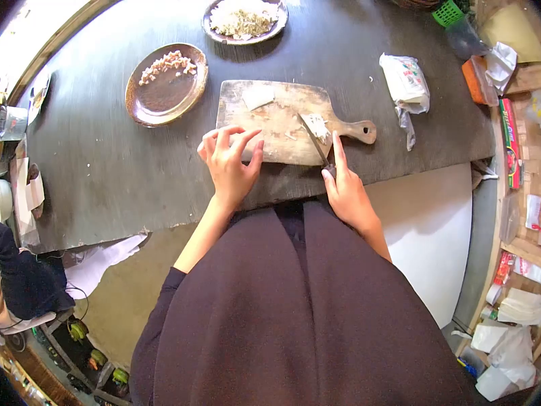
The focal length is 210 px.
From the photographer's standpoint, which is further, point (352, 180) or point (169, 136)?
point (169, 136)

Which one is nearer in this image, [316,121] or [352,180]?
[352,180]

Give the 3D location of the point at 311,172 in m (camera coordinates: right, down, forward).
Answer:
(0.080, -0.059, 0.402)

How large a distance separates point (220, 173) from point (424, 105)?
48.3cm

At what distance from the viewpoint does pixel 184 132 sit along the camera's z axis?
377mm

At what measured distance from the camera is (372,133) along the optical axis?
377 mm

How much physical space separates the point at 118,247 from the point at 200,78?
42.09 inches

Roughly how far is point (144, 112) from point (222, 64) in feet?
0.623

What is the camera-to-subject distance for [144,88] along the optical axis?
0.346m

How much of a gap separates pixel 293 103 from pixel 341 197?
0.198 m

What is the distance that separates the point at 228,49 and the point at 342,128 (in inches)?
11.65

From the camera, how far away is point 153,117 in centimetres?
34.4

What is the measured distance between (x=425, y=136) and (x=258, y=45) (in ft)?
1.460

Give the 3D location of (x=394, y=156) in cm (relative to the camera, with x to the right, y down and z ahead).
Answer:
(27.4, -10.2, 39.7)

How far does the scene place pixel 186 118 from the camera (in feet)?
1.220

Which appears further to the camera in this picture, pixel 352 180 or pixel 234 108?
pixel 234 108

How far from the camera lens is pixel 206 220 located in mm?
349

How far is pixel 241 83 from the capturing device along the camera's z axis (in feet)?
1.151

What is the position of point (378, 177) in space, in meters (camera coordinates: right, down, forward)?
(0.231, -0.055, 0.405)

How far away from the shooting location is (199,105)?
36.7 cm

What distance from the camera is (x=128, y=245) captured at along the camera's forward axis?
1.095m
